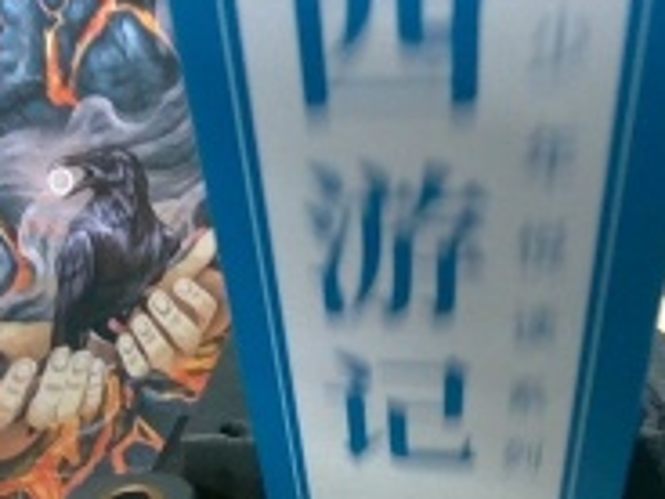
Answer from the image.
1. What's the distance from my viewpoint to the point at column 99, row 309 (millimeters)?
approx. 241mm
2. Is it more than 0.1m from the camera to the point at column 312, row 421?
nope
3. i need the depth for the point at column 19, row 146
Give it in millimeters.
approx. 217mm
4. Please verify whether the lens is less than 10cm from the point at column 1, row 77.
nope
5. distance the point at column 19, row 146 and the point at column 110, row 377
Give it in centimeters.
approx. 7.5cm
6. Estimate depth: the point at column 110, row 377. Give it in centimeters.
approx. 24.7cm
